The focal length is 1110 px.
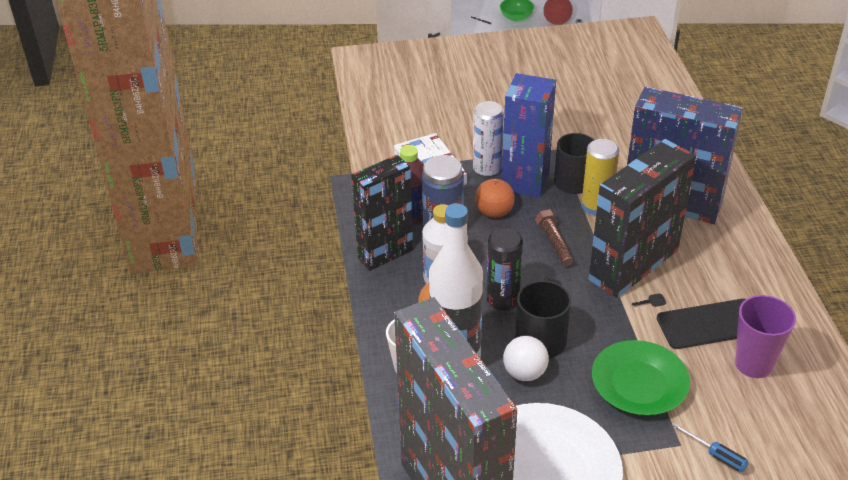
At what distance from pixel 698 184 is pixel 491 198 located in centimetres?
34.8

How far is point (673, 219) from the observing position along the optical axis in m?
1.783

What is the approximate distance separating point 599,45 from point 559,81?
160 millimetres

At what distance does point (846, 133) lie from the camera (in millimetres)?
3528

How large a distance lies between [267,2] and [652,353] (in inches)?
106.26

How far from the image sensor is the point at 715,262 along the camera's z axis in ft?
6.035

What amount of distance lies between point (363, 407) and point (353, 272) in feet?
3.222

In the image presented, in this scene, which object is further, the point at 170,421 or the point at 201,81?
the point at 201,81

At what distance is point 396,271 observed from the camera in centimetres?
183.6

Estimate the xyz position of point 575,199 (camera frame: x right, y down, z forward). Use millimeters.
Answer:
(267, -72, 1962)

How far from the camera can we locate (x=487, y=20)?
320.0 centimetres

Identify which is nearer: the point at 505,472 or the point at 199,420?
the point at 505,472

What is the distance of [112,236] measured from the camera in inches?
127.09

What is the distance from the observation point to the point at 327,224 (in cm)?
325.1

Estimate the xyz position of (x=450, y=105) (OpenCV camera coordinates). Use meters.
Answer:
(0.052, -0.263, 2.176)

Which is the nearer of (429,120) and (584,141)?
(584,141)

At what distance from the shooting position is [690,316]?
1.739m
